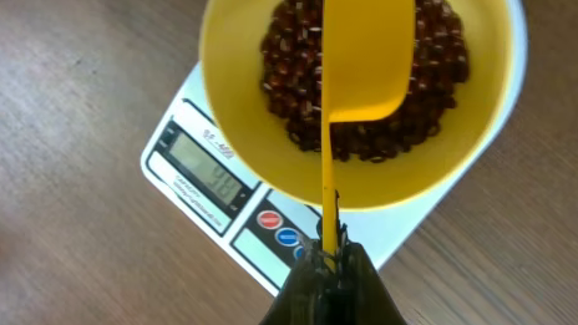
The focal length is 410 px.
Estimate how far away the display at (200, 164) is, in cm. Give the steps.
True size ≈ 5.0 cm
Endpoints: (174, 141), (234, 195)
Size in the image = √((234 − 174)² + (195 − 141)²) = 81 px
Depth = focal length × true size / size in the image = 410 × 5.0 / 81 = 25.3 cm
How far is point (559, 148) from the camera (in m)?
0.215
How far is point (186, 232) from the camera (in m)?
0.265
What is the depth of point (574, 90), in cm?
21.2
